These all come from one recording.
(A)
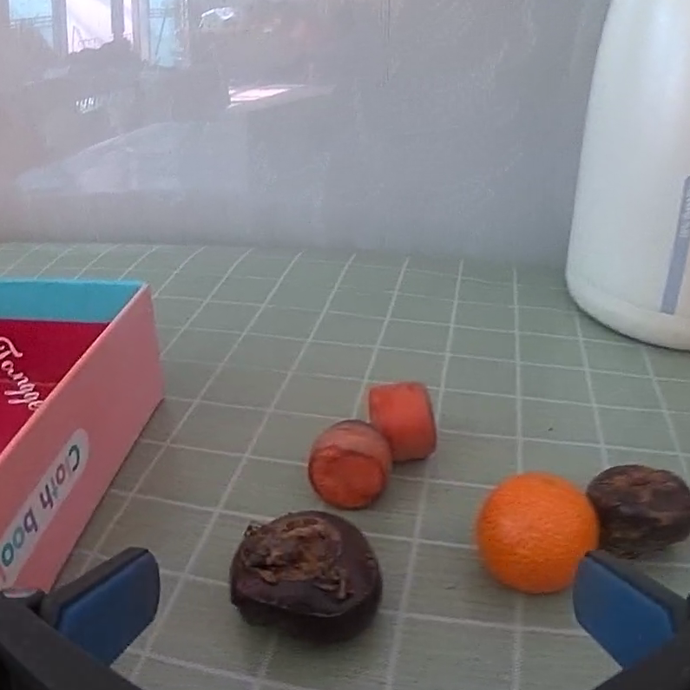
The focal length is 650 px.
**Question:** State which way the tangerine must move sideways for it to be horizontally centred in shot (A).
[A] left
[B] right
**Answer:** [A]

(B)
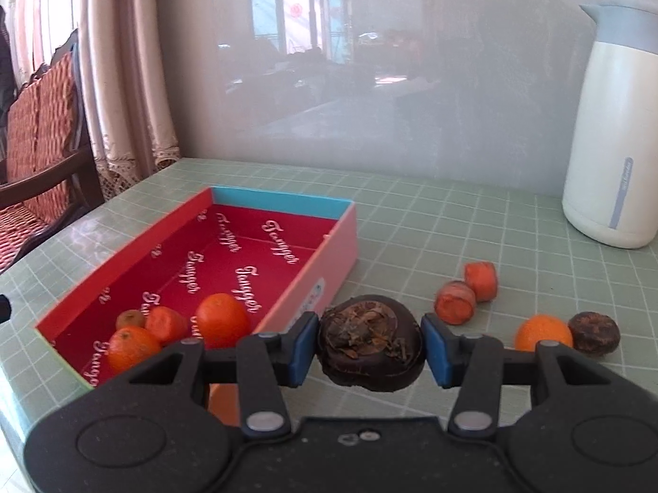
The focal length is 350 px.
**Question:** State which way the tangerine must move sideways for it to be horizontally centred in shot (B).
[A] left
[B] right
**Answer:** [A]

